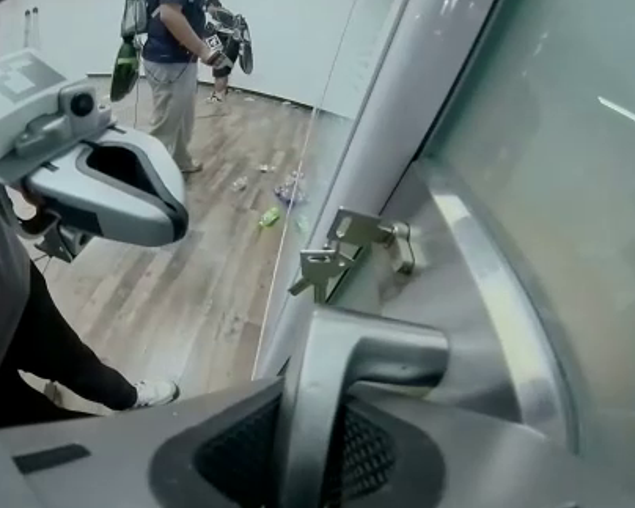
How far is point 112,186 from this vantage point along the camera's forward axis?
0.117 meters

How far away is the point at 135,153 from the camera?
5.63 inches

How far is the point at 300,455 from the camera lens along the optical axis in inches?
2.24

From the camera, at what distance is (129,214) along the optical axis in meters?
0.117

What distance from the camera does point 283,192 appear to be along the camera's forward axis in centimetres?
195.0
